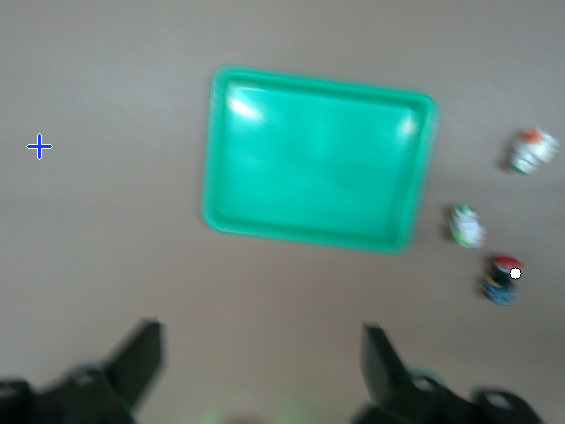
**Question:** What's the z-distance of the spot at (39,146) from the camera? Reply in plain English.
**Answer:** 55.2 centimetres from the camera.

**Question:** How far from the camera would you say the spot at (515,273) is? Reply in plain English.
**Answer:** Roughly 57.3 centimetres from the viewpoint.

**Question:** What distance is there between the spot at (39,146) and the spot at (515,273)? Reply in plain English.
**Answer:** About 81.7 centimetres apart.

